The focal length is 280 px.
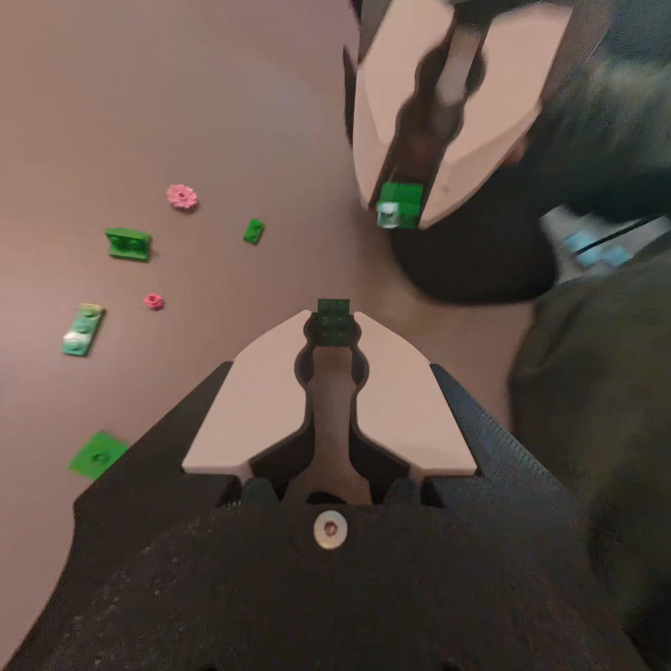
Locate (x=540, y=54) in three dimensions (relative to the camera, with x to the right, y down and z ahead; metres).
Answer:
(0.076, -0.104, 0.104)

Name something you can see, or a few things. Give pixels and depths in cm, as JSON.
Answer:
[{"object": "green tile", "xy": [97, 455], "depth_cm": 11.9}, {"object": "pink flower", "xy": [181, 196], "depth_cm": 16.3}, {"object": "grey table", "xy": [181, 109], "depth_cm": 18.1}, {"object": "small green plate", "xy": [253, 231], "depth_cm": 17.2}, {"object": "pink stud", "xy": [154, 300], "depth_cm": 14.4}, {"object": "dark green studded plate", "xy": [333, 321], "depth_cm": 14.1}]

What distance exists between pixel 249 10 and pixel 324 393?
1.027ft

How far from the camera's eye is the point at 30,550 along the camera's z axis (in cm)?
10.7

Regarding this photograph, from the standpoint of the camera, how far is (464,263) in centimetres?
21.7

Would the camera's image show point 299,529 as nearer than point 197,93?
Yes

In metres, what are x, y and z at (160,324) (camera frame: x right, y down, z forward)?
(-0.089, -0.005, 0.144)

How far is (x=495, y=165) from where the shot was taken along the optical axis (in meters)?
0.106

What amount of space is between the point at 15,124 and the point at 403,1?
19.4 cm

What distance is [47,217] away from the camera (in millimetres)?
137

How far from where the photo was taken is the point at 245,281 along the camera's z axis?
6.57 inches

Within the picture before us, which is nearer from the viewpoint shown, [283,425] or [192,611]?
[192,611]

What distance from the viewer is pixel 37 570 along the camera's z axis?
0.106 metres

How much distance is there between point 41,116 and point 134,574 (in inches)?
8.76

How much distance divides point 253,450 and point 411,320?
164 mm

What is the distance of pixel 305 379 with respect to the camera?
0.103 metres

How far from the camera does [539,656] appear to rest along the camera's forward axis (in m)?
0.037

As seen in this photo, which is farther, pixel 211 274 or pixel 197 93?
pixel 197 93
